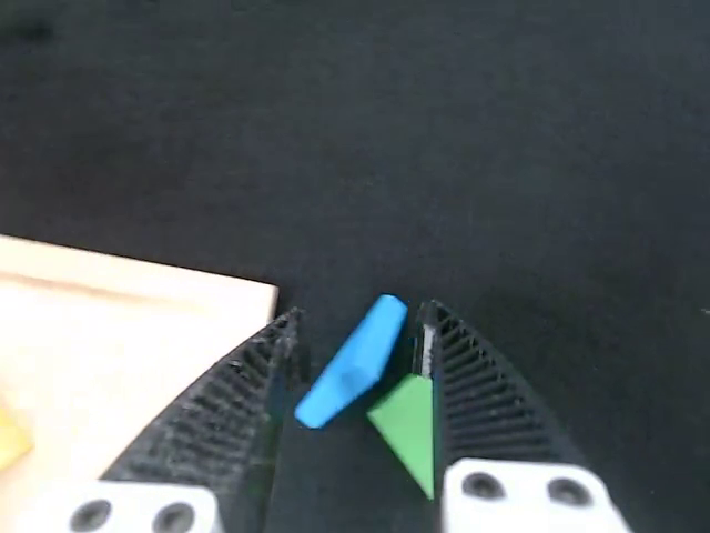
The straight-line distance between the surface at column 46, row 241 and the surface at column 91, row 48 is 68 mm.
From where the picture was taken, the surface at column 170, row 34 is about 175 mm away.
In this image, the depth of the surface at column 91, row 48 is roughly 174 mm.
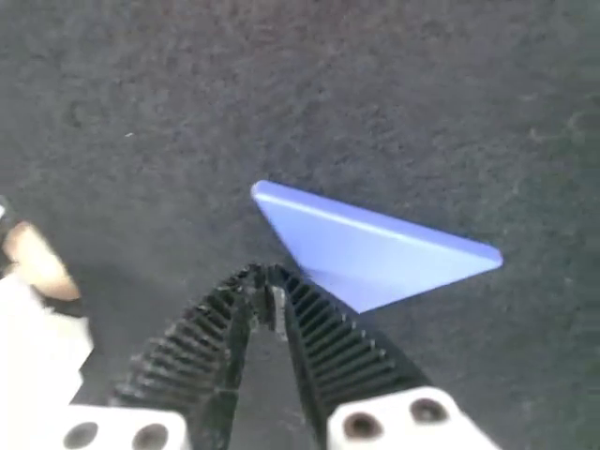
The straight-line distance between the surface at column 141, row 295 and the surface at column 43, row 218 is 38 mm.
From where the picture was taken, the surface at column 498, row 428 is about 147 mm away.
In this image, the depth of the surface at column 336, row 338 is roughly 96 mm.
